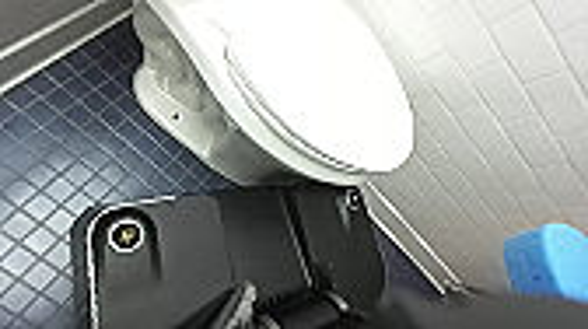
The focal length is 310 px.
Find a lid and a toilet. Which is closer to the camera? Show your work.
Lid: pixel (309, 57), depth ≈ 58.7 cm
Toilet: pixel (267, 85), depth ≈ 52.0 cm
Compare the depths: 52.0 < 58.7
Answer: toilet
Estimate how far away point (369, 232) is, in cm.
81.8
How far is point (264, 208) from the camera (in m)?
0.723
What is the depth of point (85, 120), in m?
0.785
